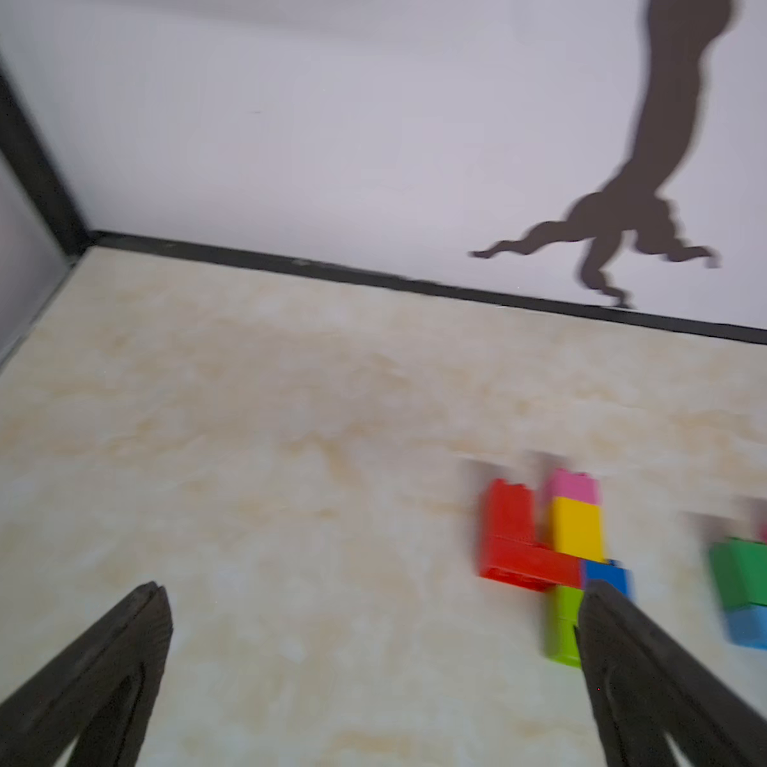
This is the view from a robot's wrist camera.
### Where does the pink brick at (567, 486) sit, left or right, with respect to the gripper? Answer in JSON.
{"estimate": "right"}

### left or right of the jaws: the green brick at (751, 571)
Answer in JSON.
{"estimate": "right"}

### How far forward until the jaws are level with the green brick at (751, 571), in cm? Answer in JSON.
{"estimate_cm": 14.6}

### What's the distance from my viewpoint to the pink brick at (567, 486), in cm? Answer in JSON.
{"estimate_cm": 32.2}

